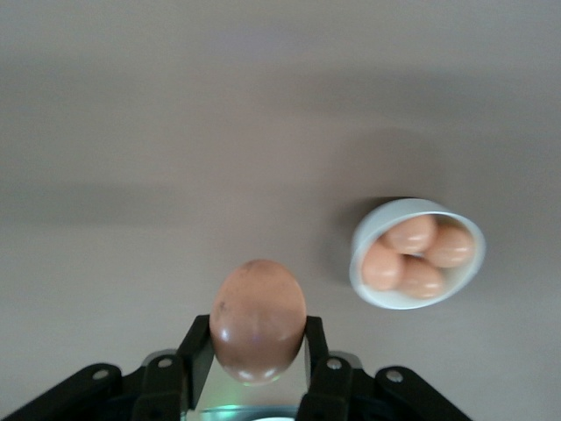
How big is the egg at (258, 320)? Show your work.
True size ≈ 5.1 cm
Opposite edges: (258, 260), (258, 383)
Size in pixels = 383 - 260 = 123 px
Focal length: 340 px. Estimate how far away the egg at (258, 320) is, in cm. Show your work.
Distance from the camera = focal length · true size / size in pixels = 340 · 5.1 / 123 = 14.1 cm
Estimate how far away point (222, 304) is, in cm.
14.2
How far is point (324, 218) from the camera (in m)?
0.340
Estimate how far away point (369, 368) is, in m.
0.476
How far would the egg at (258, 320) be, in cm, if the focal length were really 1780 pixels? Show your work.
Distance from the camera = focal length · true size / size in pixels = 1780 · 5.1 / 123 = 73.8 cm
